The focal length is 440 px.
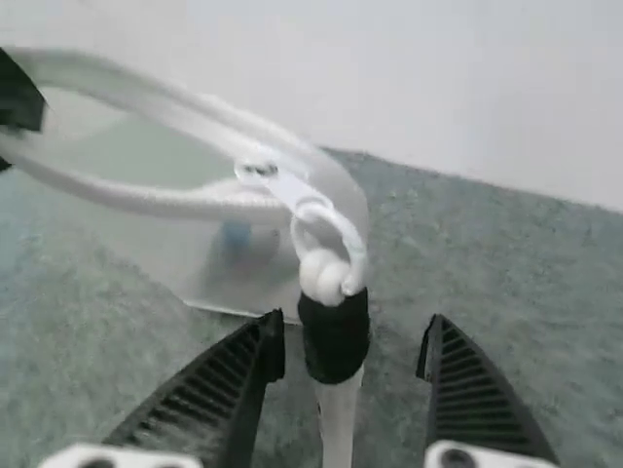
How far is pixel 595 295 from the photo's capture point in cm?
29.1

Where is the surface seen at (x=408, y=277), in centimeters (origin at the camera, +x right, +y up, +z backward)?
(6.4, -3.1, -32.1)

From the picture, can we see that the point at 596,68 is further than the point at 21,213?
No

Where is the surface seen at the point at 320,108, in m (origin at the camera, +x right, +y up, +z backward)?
(0.000, 0.141, -0.493)

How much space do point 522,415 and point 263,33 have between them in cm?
48.7

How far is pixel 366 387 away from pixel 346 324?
143mm

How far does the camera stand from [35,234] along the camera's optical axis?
1.294 ft

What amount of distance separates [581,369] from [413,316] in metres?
0.098

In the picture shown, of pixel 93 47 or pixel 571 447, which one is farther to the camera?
pixel 93 47

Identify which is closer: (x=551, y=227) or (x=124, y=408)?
(x=124, y=408)

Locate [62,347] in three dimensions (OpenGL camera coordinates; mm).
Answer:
(-170, -74, -290)

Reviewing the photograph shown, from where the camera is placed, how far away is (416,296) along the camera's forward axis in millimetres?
304

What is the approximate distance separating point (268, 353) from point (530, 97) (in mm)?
336

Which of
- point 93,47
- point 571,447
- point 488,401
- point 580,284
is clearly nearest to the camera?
point 488,401

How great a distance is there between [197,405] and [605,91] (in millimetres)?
364

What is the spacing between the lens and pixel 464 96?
0.390 meters

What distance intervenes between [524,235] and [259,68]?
349 millimetres

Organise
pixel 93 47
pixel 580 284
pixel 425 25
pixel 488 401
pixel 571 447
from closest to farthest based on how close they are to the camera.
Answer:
pixel 488 401 < pixel 571 447 < pixel 580 284 < pixel 425 25 < pixel 93 47

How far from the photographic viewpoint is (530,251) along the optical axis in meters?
0.331

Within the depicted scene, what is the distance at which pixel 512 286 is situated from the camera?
12.01 inches

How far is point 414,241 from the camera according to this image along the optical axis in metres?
0.354

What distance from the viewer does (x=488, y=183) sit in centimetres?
40.8

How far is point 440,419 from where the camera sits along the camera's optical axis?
8.5 cm
